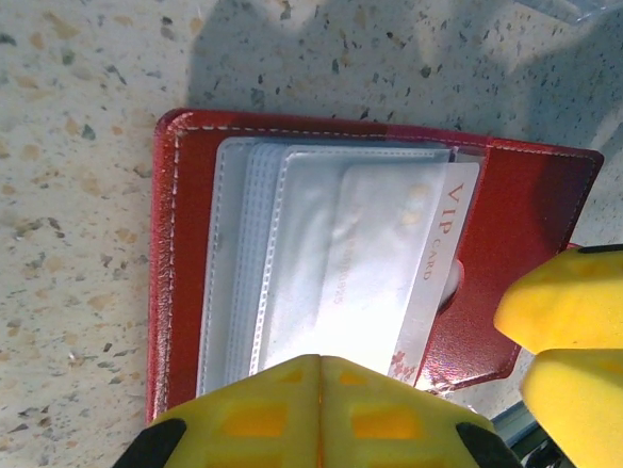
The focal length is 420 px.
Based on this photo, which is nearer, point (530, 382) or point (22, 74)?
point (22, 74)

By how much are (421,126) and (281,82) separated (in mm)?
42

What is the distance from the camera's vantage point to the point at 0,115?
0.208 feet

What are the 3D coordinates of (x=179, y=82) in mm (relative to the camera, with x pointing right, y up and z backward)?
(-24, 28, -76)

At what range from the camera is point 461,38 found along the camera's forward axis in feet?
0.370

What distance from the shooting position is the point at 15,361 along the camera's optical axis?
0.261ft

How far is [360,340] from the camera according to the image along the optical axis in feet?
0.392

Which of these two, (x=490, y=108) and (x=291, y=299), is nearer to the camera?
(x=291, y=299)

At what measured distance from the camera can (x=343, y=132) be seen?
3.74 inches

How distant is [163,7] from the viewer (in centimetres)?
7.0

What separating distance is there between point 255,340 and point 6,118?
0.063 m

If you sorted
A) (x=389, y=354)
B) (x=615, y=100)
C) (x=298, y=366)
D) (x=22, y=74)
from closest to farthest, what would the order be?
(x=22, y=74), (x=298, y=366), (x=389, y=354), (x=615, y=100)

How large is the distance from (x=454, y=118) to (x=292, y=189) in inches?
2.65

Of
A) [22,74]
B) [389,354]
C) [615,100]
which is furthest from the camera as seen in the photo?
[615,100]

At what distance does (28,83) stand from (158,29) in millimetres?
22

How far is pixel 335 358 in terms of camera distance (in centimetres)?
8.7

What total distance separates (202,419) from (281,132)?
54 mm

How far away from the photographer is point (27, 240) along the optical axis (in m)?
0.072

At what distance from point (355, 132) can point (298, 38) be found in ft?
0.079

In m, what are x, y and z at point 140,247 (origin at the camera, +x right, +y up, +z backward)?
(-0.035, -0.003, -0.085)

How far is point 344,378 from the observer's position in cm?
7.8

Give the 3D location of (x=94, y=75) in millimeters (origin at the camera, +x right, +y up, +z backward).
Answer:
(-36, 26, -68)

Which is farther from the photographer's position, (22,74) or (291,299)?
(291,299)
